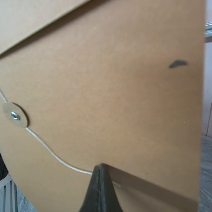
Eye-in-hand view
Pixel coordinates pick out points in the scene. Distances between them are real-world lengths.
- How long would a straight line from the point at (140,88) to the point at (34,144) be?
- It comes to 0.116 meters.
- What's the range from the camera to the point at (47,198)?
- The camera is 0.162 meters from the point at (47,198).
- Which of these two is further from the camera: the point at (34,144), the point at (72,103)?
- The point at (34,144) is the more distant one.
